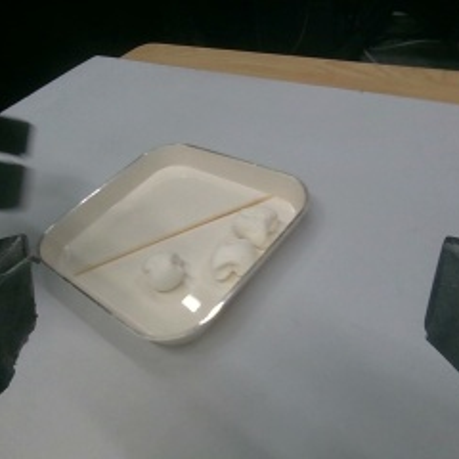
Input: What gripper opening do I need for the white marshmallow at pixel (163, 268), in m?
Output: 0.025 m
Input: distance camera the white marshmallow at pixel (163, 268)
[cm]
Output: 25.1 cm
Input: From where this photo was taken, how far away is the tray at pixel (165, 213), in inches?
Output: 12.3 in
